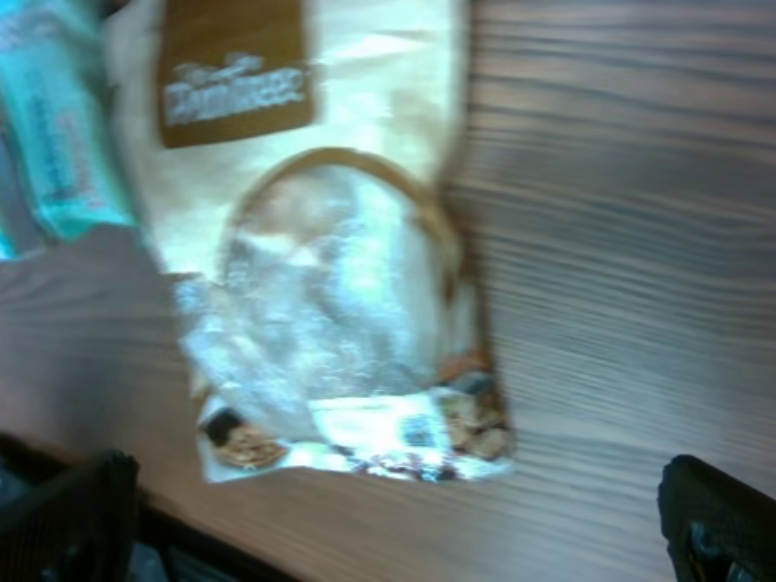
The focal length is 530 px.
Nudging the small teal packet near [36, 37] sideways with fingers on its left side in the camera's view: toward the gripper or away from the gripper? toward the gripper
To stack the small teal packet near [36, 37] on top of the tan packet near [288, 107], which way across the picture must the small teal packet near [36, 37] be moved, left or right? right
